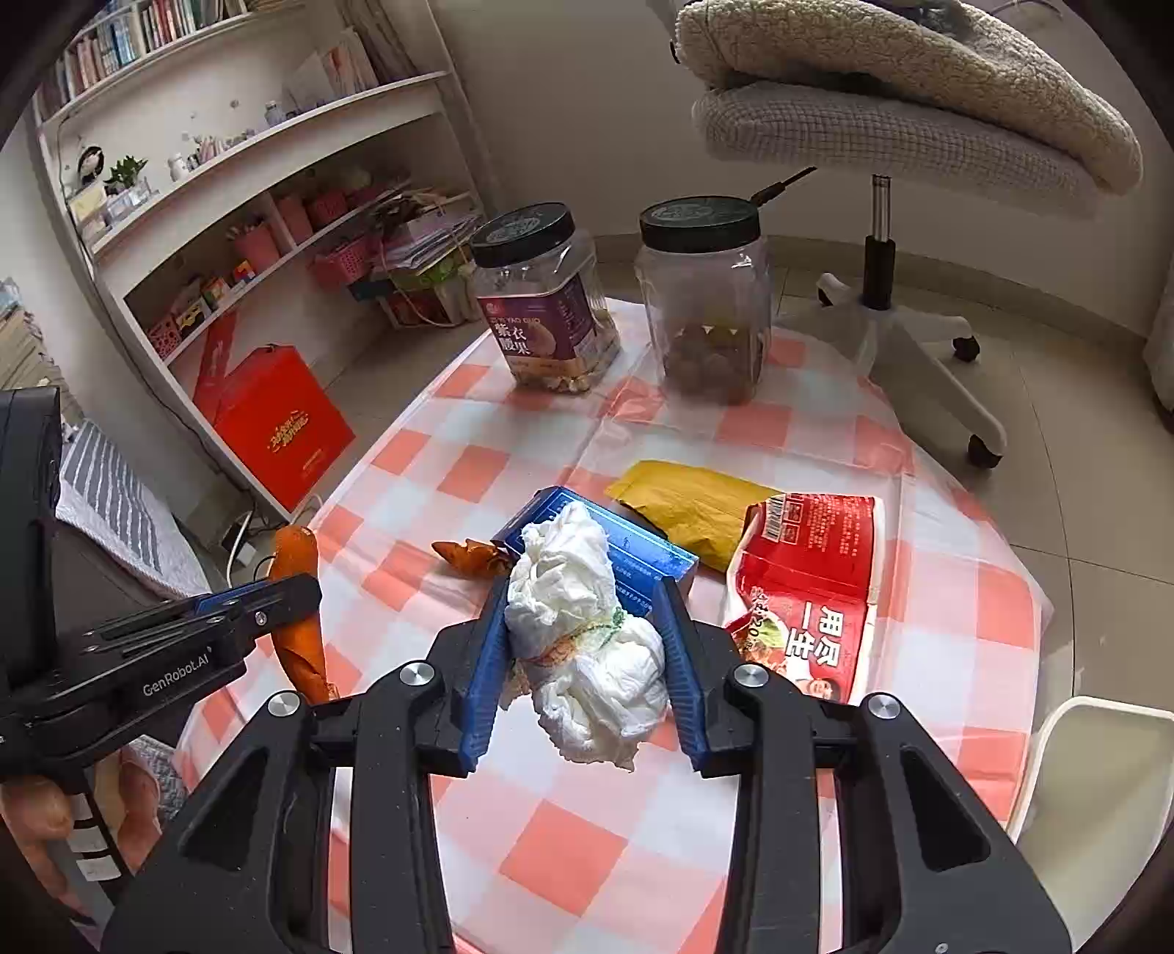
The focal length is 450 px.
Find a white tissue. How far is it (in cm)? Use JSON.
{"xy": [601, 697], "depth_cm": 9.1}
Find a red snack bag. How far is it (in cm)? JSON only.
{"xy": [805, 568], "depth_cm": 22.0}
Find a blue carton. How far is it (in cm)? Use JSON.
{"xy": [646, 558], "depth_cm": 25.5}
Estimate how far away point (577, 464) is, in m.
0.367
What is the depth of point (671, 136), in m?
0.886
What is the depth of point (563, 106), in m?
0.903
